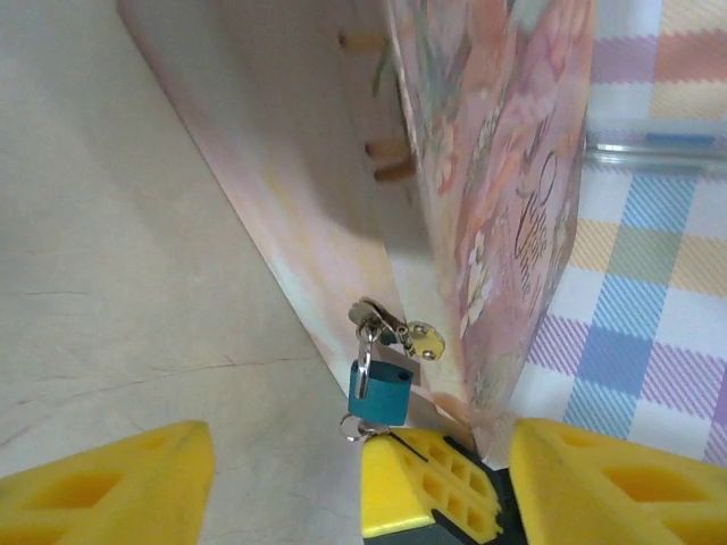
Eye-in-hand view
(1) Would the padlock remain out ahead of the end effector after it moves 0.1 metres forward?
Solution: no
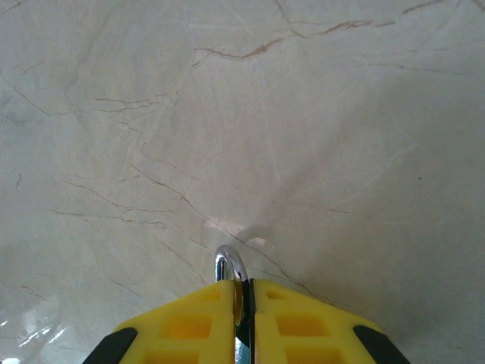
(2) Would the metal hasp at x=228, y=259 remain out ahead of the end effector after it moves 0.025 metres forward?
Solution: no
